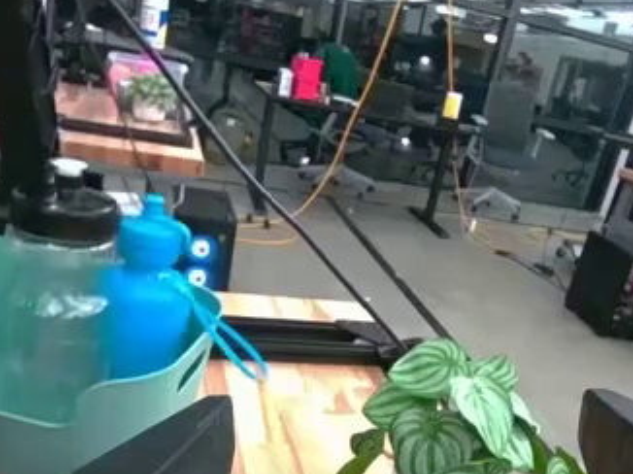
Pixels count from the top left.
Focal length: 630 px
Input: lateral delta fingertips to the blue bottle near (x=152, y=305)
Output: My estimate is 16.8 centimeters to the left.
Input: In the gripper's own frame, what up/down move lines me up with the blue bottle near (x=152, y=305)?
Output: The gripper should go 9.7 centimeters down.
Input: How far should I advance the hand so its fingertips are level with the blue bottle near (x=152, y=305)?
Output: Roughly 35.1 centimeters.
